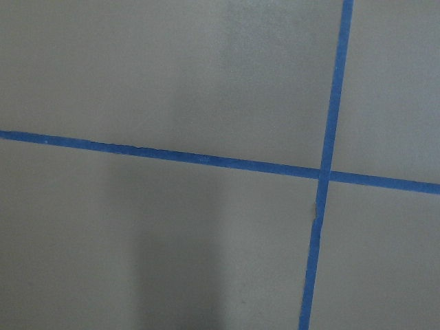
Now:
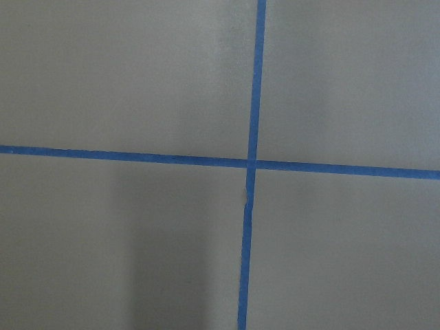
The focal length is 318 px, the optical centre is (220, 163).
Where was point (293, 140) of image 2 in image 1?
[376, 150]
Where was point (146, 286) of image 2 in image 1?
[196, 303]
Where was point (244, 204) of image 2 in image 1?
[312, 220]
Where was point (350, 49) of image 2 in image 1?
out of view
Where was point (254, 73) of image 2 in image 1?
[335, 67]
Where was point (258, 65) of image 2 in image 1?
[340, 58]
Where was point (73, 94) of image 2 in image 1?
[119, 80]
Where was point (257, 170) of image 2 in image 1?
[330, 182]
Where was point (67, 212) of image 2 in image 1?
[108, 215]
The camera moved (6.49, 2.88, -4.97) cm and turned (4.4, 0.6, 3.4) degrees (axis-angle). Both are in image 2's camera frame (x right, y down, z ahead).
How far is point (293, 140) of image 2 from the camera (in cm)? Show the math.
In image 1: (376, 150)
Lens distortion: small
With the camera's turn undone = (376, 150) rotated by (-4.4, -0.6, -3.4) degrees = (371, 165)
Parallax in x = 371 - 293 = 78 px
Pixels from centre = 371 - 220 = 151 px
Depth = (focal length × move right - pixels from centre × move ahead) / parallax = (318 × 6.49 - 151 × (-4.97)) / 78 = (2063.82 - (-750.47)) / 78 = 2814.29 / 78 = 36.1 cm
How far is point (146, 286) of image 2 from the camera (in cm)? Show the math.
In image 1: (196, 303)
Lens distortion: small
With the camera's turn undone = (196, 303) rotated by (-4.4, -0.6, -3.4) degrees = (201, 335)
Parallax in x = 201 - 146 = 55 px
Pixels from centre = 201 - 220 = -19 px
Depth = (focal length × move right - pixels from centre × move ahead) / parallax = (318 × 6.49 - (-19) × (-4.97)) / 55 = (2063.82 - 94.43) / 55 = 1969.39 / 55 = 35.8 cm
